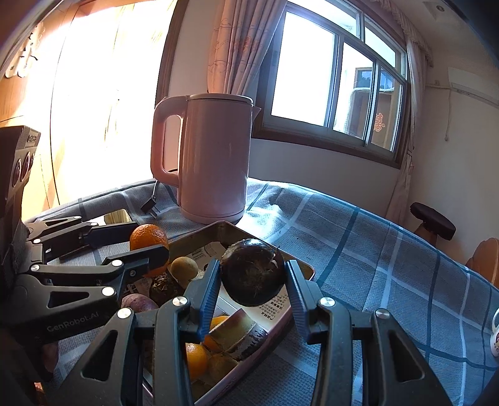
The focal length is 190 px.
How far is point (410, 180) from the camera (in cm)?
163.7
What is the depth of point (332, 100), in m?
1.133
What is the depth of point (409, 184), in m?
1.649
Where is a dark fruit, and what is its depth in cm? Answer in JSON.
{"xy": [252, 272], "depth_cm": 10.8}
